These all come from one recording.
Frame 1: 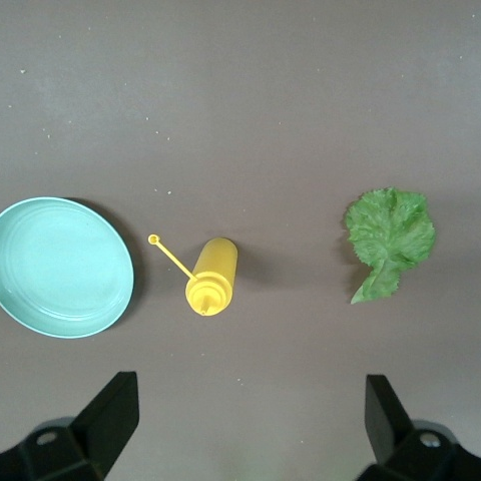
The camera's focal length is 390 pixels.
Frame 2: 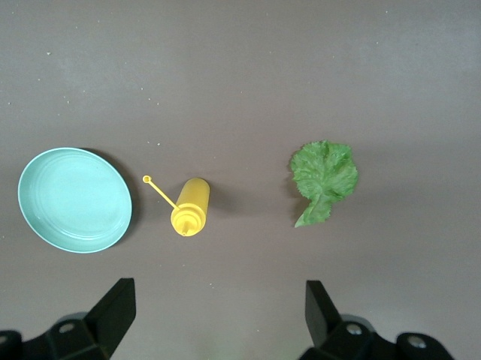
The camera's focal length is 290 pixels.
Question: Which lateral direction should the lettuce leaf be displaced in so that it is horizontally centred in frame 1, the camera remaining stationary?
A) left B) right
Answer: A

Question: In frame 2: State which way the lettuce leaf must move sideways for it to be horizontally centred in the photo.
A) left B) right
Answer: A

